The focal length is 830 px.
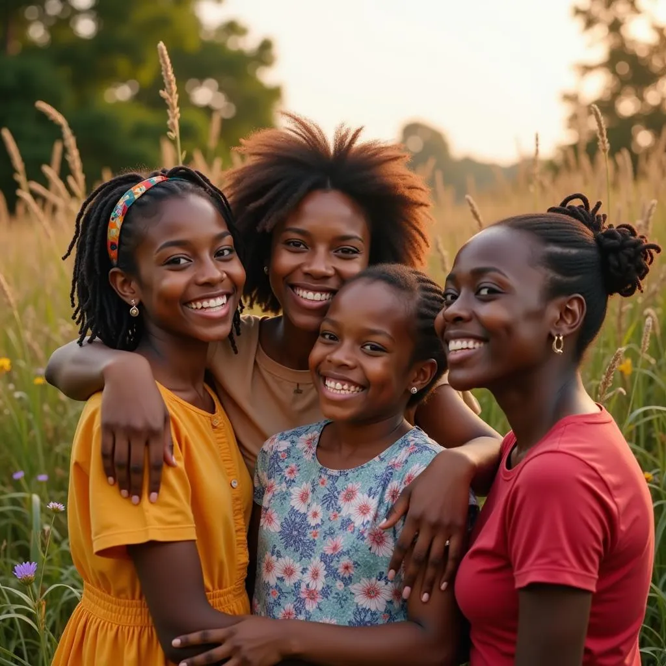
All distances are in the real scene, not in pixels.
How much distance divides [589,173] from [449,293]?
2.90 metres

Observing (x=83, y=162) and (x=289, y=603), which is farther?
(x=83, y=162)

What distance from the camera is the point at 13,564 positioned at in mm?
3141

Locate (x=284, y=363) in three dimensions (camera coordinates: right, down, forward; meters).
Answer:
(-0.16, 0.10, 2.73)

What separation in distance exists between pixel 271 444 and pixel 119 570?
1.84 feet

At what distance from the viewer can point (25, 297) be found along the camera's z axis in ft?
16.6

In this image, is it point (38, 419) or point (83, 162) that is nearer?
point (38, 419)

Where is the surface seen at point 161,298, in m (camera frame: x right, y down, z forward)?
(-0.47, -0.09, 2.27)

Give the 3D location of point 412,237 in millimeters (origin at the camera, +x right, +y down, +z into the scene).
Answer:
(276, -333, 2889)

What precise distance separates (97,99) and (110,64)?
225 cm

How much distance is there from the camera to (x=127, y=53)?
2439 cm

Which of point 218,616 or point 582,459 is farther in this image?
point 218,616

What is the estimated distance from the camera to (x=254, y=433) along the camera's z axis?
2.60 m

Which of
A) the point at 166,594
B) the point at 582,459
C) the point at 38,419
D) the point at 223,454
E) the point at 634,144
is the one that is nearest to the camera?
the point at 582,459

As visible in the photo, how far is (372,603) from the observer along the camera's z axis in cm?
212

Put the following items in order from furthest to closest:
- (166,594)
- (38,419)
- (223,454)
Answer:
(38,419)
(223,454)
(166,594)

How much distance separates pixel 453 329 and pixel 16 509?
7.13ft

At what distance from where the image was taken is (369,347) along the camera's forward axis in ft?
7.47

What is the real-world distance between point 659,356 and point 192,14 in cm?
2703

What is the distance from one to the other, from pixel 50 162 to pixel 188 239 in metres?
19.4

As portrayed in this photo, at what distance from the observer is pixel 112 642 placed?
2143 mm

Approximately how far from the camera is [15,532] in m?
3.43

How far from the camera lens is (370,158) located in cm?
277
